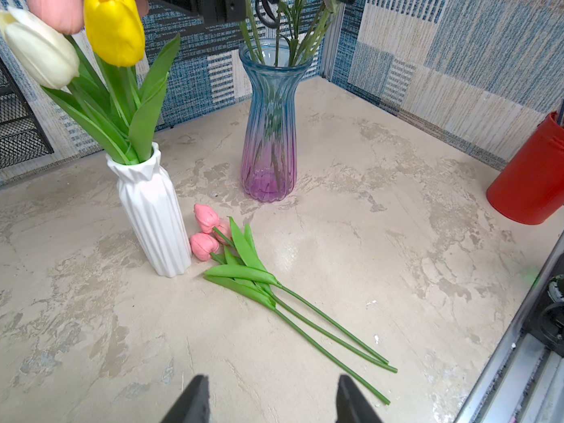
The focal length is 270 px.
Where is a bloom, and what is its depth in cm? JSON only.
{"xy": [45, 54], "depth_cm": 16.7}
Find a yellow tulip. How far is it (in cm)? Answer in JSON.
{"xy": [113, 22], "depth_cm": 15.1}
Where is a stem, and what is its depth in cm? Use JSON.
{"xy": [277, 312], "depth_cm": 36.8}
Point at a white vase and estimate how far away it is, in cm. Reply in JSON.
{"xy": [145, 187], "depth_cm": 28.4}
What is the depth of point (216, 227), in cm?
41.7
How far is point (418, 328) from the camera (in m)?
0.374
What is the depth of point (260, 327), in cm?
36.3
